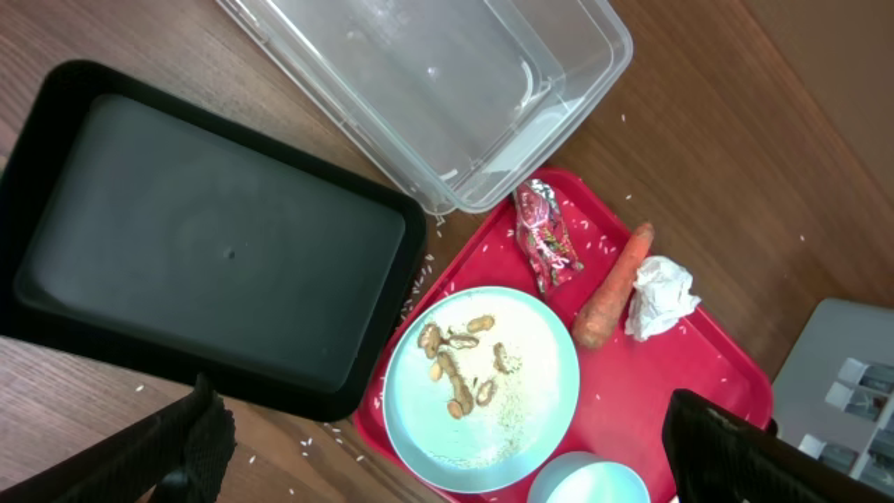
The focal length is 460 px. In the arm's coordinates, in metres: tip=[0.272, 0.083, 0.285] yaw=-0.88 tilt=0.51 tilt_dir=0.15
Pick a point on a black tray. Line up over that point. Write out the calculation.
Black tray: pixel (210, 256)
Where the gripper would land: (349, 282)
Gap right in the image ≈ -0.106 m
Gap up in the image ≈ 0.022 m
Image right, in the arm's axes = (cos(yaw), sin(yaw)) = (cos(-0.88), sin(-0.88)) = (0.637, -0.771)
Image up, in the arm's axes = (-sin(yaw), cos(yaw)) = (0.771, 0.637)
Move = gap right × image right + gap up × image up = -0.106 × (0.637, -0.771) + 0.022 × (0.771, 0.637) = (-0.051, 0.096) m
Target = tip + move = (0.272, 0.083) + (-0.051, 0.096) = (0.221, 0.179) m
Length of the move = √((-0.051)² + 0.096²) = 0.109 m
Lined up to begin with (within 0.02 m)? 0.109 ≥ 0.02, so no
